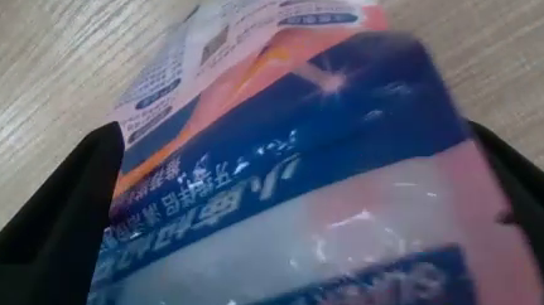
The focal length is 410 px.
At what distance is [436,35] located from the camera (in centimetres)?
20.1

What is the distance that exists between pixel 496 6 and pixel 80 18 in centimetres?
21.3

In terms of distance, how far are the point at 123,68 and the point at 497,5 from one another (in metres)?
0.194

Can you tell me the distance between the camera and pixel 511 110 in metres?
0.209

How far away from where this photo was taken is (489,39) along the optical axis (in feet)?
0.650

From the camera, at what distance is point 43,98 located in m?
0.252

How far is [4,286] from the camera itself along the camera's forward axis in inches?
2.64

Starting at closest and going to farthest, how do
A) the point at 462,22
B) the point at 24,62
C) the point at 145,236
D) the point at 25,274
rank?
the point at 25,274
the point at 145,236
the point at 462,22
the point at 24,62

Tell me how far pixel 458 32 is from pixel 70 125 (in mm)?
227

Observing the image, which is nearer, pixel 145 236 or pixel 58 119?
pixel 145 236

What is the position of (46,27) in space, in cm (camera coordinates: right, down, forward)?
(-13.1, -7.3, 23.2)

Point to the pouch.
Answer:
(288, 182)

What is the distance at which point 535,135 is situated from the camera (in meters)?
0.211

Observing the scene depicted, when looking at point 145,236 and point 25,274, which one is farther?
point 145,236

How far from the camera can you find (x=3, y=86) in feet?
0.833

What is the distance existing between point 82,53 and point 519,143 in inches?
9.52

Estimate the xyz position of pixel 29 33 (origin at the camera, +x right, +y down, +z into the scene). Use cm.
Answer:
(-14.3, -7.1, 23.6)

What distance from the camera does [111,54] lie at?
23.2 cm
